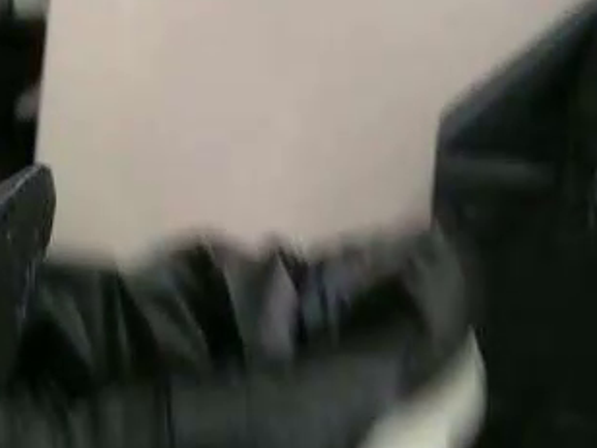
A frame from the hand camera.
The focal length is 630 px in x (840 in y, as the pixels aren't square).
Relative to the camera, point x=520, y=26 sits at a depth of 455 mm.
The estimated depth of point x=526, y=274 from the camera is 427 mm.
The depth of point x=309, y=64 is 536 mm.
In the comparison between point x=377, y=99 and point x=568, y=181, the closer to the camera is point x=568, y=181.
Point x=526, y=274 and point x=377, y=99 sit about 155 mm from each other.
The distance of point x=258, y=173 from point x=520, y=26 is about 234 mm.
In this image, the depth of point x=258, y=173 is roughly 565 mm.
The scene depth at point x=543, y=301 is 430 mm.
